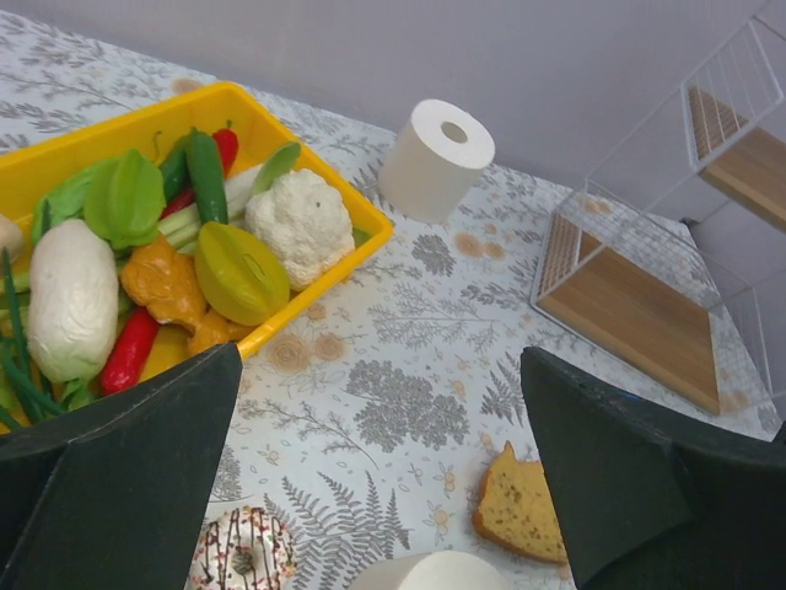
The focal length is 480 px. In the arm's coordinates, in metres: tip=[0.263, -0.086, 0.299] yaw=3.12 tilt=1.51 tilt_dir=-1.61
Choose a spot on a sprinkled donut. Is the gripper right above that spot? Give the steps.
Sprinkled donut: pixel (243, 552)
Spot straight below the gripper: (236, 515)
Gap right in the image: about 0.009 m
Gap up in the image: about -0.022 m
Image right, in the arm's axes = (cos(yaw), sin(yaw)) = (cos(3.12), sin(3.12)) = (-1.000, 0.022)
Image up, in the arm's axes = (-sin(yaw), cos(yaw)) = (-0.022, -1.000)
Move = gap right * image right + gap up * image up = 0.009 * (-1.000, 0.022) + (-0.022) * (-0.022, -1.000) = (-0.009, 0.022) m
Target = tip + move = (0.263, -0.086) + (-0.009, 0.022) = (0.254, -0.064) m
Length of the move = sqrt((-0.009)^2 + 0.022^2) = 0.024 m
Lined up (within 0.02 m)? 0.024 >= 0.02, so no
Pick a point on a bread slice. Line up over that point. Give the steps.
Bread slice: pixel (513, 516)
Spot straight below the gripper: (236, 515)
Gap right in the image: about 0.237 m
Gap up in the image: about 0.021 m
Image right, in the arm's axes = (cos(yaw), sin(yaw)) = (cos(3.12), sin(3.12)) = (-1.000, 0.022)
Image up, in the arm's axes = (-sin(yaw), cos(yaw)) = (-0.022, -1.000)
Move = gap right * image right + gap up * image up = 0.237 * (-1.000, 0.022) + 0.021 * (-0.022, -1.000) = (-0.237, -0.016) m
Target = tip + move = (0.263, -0.086) + (-0.237, -0.016) = (0.026, -0.102) m
Length of the move = sqrt((-0.237)^2 + (-0.016)^2) = 0.238 m
Lined up before moving (within 0.02 m)? 0.238 >= 0.02, so no
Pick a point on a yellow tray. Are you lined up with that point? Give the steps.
Yellow tray: pixel (31, 171)
Spot straight below the gripper: (236, 515)
Gap right in the image: about -0.212 m
Gap up in the image: about 0.231 m
Image right, in the arm's axes = (cos(yaw), sin(yaw)) = (cos(3.12), sin(3.12)) = (-1.000, 0.022)
Image up, in the arm's axes = (-sin(yaw), cos(yaw)) = (-0.022, -1.000)
Move = gap right * image right + gap up * image up = -0.212 * (-1.000, 0.022) + 0.231 * (-0.022, -1.000) = (0.207, -0.236) m
Target = tip + move = (0.263, -0.086) + (0.207, -0.236) = (0.470, -0.322) m
Length of the move = sqrt(0.207^2 + (-0.236)^2) = 0.314 m
Lined up (within 0.02 m)? 0.314 >= 0.02, so no
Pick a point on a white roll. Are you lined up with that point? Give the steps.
White roll: pixel (443, 148)
Spot straight below the gripper: (236, 515)
Gap right in the image: about 0.140 m
Gap up in the image: about 0.376 m
Image right, in the arm's axes = (cos(yaw), sin(yaw)) = (cos(3.12), sin(3.12)) = (-1.000, 0.022)
Image up, in the arm's axes = (-sin(yaw), cos(yaw)) = (-0.022, -1.000)
Move = gap right * image right + gap up * image up = 0.140 * (-1.000, 0.022) + 0.376 * (-0.022, -1.000) = (-0.148, -0.373) m
Target = tip + move = (0.263, -0.086) + (-0.148, -0.373) = (0.115, -0.459) m
Length of the move = sqrt((-0.148)^2 + (-0.373)^2) = 0.401 m
Lined up (within 0.02 m)? 0.401 >= 0.02, so no
